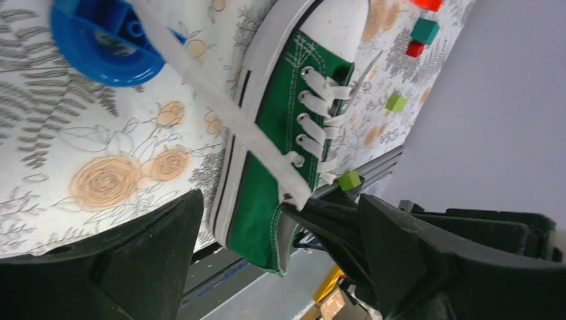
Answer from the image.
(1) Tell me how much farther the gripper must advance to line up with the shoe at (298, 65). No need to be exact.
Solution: 10 centimeters more.
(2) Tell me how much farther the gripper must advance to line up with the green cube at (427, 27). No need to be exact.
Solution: 30 centimeters more.
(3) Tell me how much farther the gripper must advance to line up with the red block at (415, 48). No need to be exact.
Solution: 30 centimeters more.
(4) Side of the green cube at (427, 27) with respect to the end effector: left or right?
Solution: Right, I think.
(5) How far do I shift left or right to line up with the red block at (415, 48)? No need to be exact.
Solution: 19 centimeters to the right, more or less.
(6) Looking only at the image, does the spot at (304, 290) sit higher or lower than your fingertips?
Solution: The spot at (304, 290) is lower in the image.
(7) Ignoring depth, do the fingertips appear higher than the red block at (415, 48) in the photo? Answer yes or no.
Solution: No.
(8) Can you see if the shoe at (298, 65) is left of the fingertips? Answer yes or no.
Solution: No.
